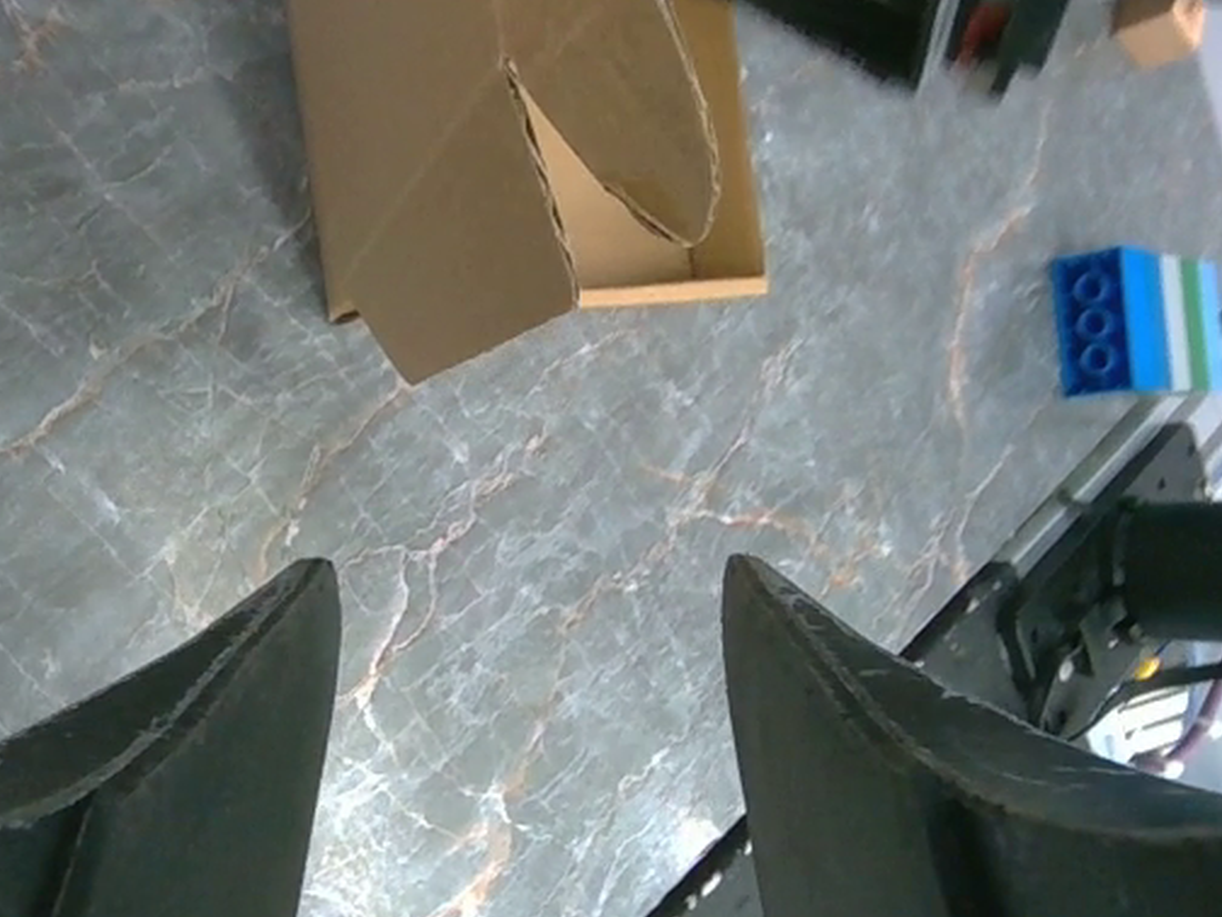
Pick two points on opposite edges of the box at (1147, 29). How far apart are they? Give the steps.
True span ≈ 4.2 cm
Opposite edges: (1114, 29), (1203, 29)
Apparent span = 1203 - 1114 = 89 px
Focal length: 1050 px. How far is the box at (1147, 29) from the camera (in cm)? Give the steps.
Distance from the camera = focal length * true span / apparent span = 1050 * 4.2 / 89 = 49.6 cm
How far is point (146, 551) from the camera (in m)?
0.23
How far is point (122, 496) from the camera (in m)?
0.23
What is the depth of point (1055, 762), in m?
0.08
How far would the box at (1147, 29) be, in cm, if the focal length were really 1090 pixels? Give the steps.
Distance from the camera = focal length * true span / apparent span = 1090 * 4.2 / 89 = 51.4 cm
